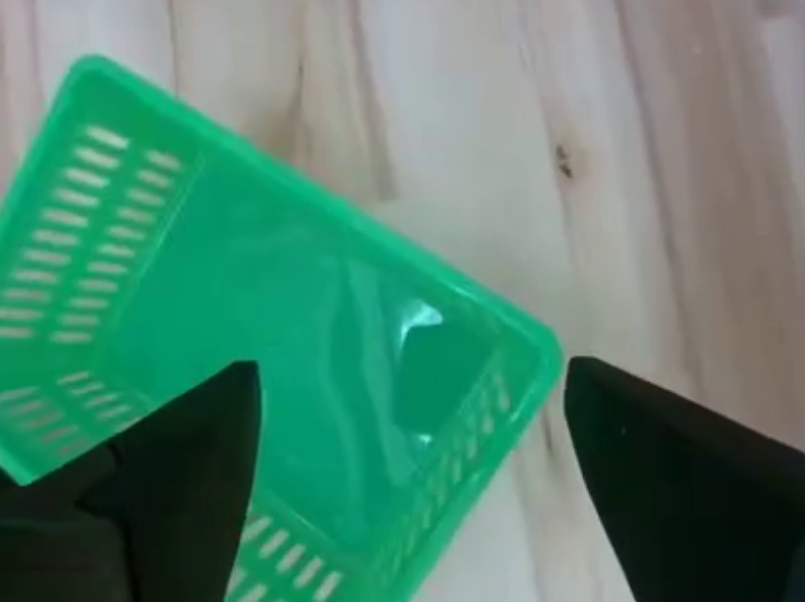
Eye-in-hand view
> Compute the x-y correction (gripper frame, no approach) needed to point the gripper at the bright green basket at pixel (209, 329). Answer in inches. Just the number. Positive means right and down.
[-2.4, 1.5]
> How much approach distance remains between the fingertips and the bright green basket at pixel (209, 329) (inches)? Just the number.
4.1
